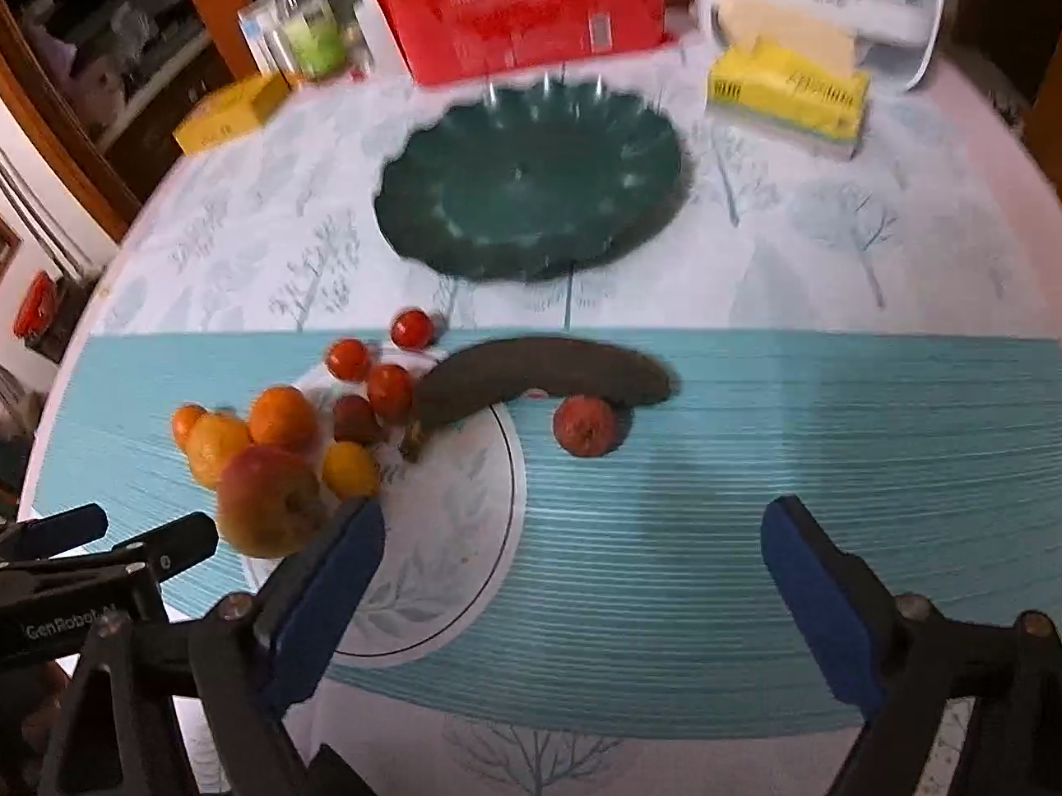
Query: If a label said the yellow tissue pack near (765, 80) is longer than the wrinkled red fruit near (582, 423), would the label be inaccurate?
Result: No.
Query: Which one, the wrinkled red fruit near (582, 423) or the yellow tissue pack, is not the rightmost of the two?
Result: The wrinkled red fruit.
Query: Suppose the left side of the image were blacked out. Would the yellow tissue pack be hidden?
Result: No.
